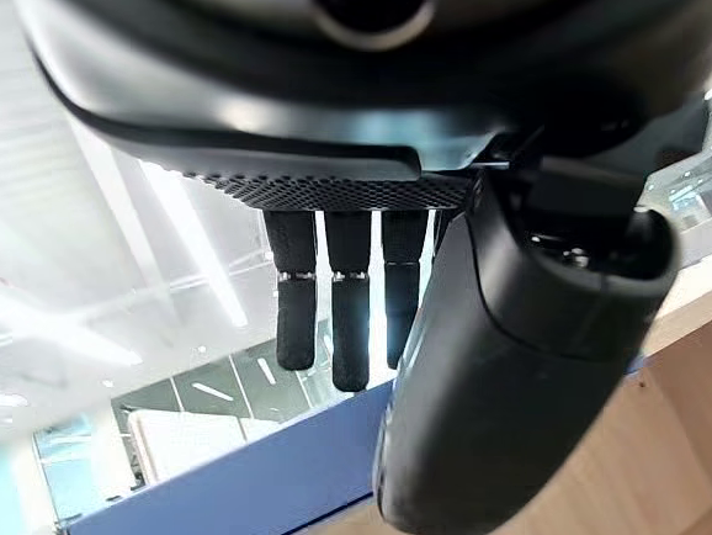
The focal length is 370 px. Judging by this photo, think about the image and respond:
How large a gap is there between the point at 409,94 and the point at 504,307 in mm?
32

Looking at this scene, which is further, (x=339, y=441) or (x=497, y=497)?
(x=339, y=441)

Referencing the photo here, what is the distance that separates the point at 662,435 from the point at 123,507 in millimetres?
543

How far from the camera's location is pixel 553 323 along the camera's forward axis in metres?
0.051

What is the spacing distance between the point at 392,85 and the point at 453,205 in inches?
1.59

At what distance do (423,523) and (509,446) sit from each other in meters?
0.033

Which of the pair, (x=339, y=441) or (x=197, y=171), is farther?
(x=339, y=441)

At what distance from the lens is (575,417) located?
5.9 centimetres

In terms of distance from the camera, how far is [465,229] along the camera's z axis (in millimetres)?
60

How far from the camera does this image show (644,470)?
0.396 meters

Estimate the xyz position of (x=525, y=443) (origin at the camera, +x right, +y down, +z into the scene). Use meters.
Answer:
(0.030, 0.032, 0.064)

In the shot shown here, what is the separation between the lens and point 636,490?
1.272 feet

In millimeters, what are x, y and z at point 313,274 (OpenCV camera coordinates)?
(-16, 3, 147)

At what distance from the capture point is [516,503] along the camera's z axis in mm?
73

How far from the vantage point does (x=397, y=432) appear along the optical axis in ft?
0.258

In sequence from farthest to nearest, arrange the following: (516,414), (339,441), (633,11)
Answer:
(339,441) → (516,414) → (633,11)

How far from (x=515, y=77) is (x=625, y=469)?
0.517 metres

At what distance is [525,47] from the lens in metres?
0.044

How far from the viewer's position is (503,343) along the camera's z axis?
5.5 centimetres

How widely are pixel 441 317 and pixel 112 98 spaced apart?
0.192 feet

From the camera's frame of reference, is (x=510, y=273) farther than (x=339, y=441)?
No

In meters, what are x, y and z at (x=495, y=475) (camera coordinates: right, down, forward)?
(0.027, 0.041, 0.070)

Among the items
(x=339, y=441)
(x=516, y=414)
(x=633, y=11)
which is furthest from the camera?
(x=339, y=441)
